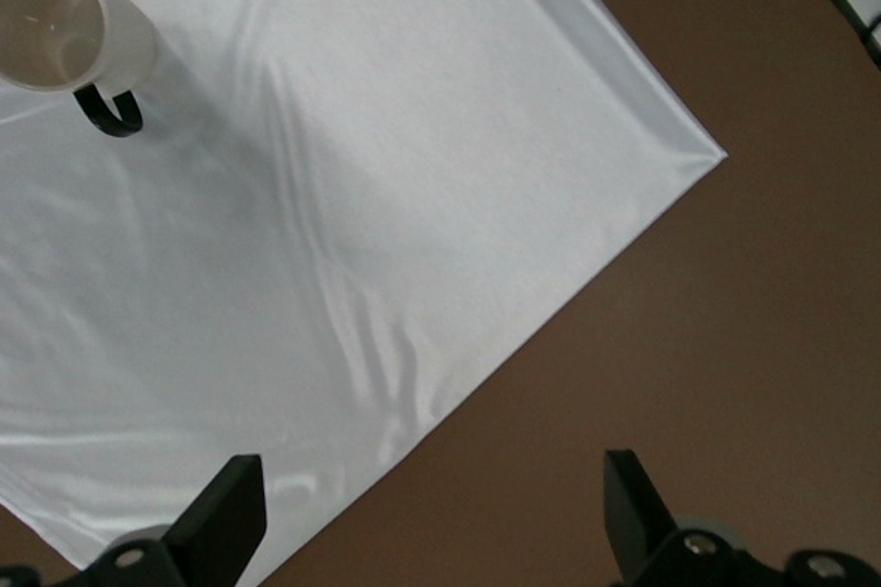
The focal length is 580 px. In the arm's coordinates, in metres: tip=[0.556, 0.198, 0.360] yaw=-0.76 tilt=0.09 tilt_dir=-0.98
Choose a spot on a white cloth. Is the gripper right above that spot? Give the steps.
White cloth: pixel (405, 136)
Where the gripper would land: (421, 262)
Gap right in the image ≈ -0.013 m
Gap up in the image ≈ 0.112 m
Image right, in the arm's axes = (cos(yaw), sin(yaw)) = (cos(-0.76), sin(-0.76)) = (0.725, -0.689)
Image up, in the arm's axes = (-sin(yaw), cos(yaw)) = (0.689, 0.725)
Move = gap right × image right + gap up × image up = -0.013 × (0.725, -0.689) + 0.112 × (0.689, 0.725) = (0.068, 0.090) m
Goal = tip + move = (0.556, 0.198) + (0.068, 0.090) = (0.624, 0.288) m
Length of the move = √(0.068² + 0.090²) = 0.113 m
Lined up (within 0.02 m)? 0.113 ≥ 0.02, so no
